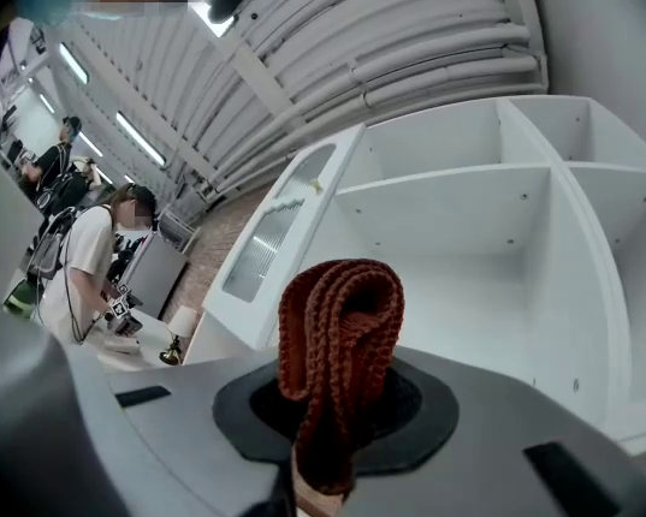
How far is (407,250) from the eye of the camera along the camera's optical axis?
45.4 centimetres

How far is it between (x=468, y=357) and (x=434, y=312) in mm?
120

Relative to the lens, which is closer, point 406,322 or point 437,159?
point 406,322

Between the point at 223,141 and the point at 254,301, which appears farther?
the point at 223,141

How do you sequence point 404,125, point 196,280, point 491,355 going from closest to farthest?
point 491,355 < point 404,125 < point 196,280

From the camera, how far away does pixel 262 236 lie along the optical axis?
449 millimetres

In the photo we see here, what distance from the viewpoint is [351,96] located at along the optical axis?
0.94 m

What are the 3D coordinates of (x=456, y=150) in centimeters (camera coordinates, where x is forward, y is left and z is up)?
(42.6, -41.2, 33.6)

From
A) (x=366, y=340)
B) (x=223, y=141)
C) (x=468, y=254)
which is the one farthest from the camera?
(x=223, y=141)

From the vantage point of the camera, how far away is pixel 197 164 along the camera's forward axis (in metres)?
2.51

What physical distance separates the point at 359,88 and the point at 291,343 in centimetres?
138.9

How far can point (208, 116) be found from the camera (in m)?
1.76

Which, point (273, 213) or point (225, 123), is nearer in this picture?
point (273, 213)

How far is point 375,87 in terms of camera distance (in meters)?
0.83

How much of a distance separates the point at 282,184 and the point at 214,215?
108.93 inches

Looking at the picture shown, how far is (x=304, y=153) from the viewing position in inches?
25.33

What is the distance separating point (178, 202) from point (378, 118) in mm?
4761

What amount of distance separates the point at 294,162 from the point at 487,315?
76.0cm

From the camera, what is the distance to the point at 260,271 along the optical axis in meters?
0.36

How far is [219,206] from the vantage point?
2.97 meters

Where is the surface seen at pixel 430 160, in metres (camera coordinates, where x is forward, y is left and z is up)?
(0.496, -0.353, 0.327)

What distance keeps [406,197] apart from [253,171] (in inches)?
79.09

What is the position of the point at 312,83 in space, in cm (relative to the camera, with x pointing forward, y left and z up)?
(117.4, 12.6, 148.6)
